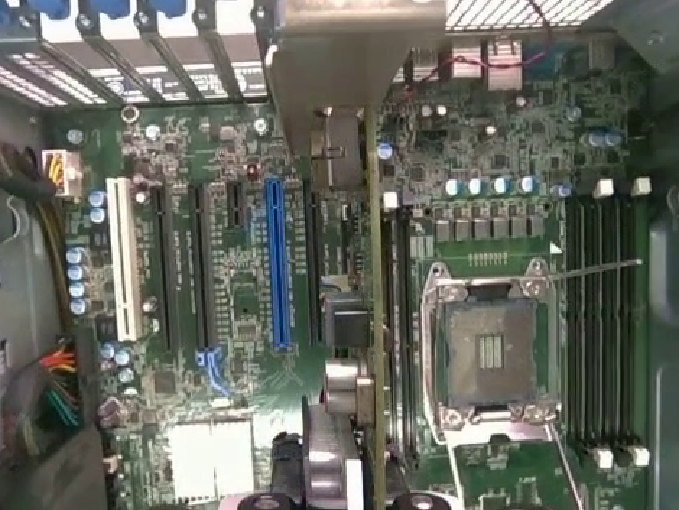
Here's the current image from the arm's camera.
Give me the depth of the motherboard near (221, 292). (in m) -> 0.309 m.
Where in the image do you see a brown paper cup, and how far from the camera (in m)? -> This photo doesn't show any brown paper cup.
